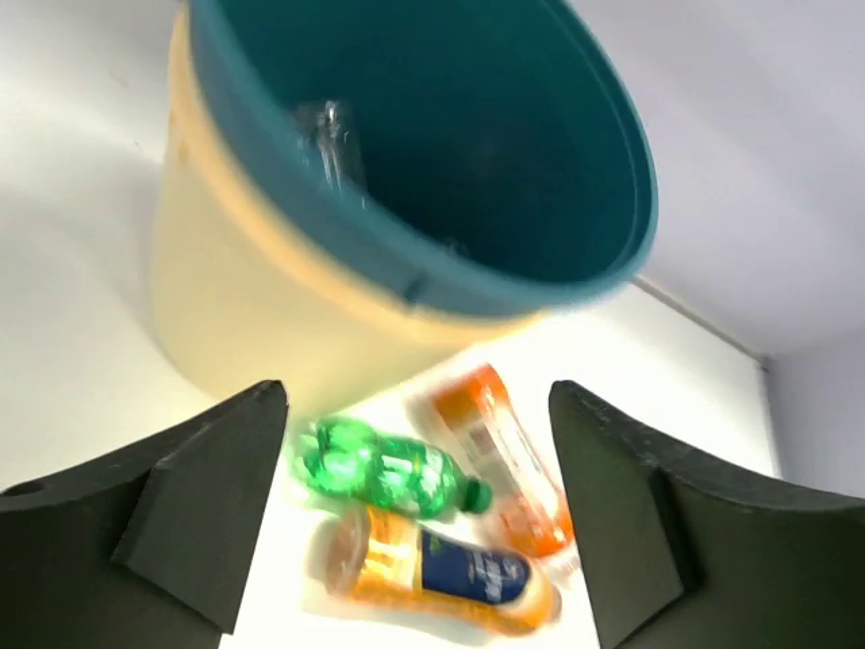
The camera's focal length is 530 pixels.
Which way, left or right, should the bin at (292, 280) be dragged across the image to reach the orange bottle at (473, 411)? Right
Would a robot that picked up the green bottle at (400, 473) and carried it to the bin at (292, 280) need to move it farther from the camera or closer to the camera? Closer
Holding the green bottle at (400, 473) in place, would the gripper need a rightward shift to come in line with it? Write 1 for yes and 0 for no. 0
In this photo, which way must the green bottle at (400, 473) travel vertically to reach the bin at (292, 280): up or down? Up
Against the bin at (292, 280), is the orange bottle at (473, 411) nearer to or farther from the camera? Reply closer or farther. Farther
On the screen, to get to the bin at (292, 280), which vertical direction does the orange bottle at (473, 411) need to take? Up
